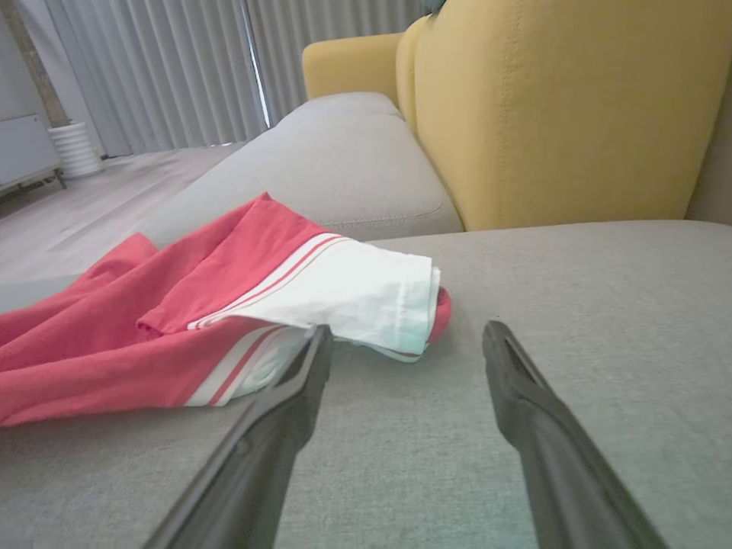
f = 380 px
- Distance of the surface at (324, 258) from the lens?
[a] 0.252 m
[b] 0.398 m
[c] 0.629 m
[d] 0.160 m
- [a]
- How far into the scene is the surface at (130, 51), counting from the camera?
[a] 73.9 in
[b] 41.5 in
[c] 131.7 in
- [c]
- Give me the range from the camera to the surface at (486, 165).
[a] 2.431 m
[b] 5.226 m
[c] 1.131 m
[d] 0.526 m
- [d]
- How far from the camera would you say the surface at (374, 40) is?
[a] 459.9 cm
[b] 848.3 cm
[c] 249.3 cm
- [c]
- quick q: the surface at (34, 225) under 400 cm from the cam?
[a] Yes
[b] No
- [a]
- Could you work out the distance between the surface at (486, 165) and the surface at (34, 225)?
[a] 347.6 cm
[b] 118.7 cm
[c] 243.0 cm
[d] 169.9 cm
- [c]
